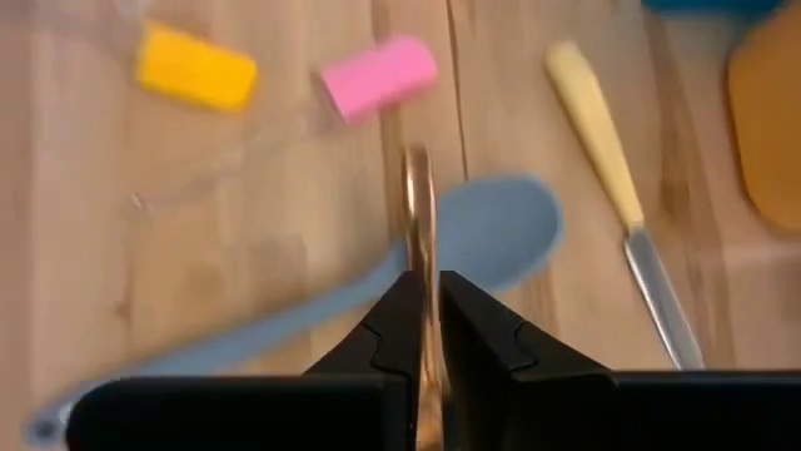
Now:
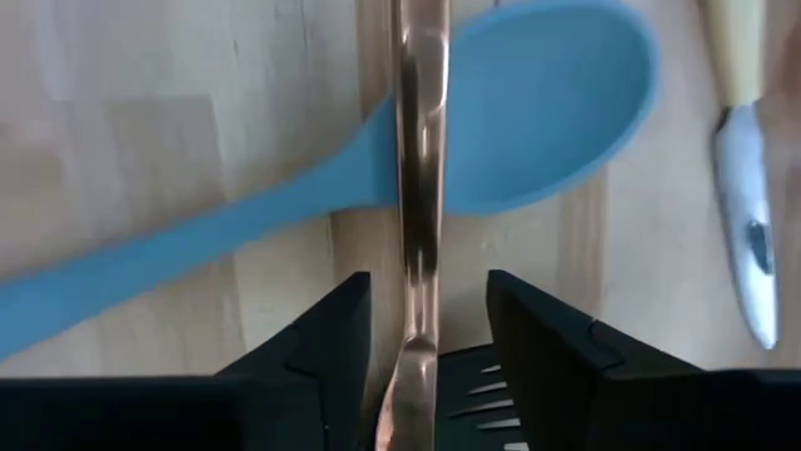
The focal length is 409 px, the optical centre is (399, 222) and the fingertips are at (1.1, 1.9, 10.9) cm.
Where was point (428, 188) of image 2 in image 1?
[429, 283]
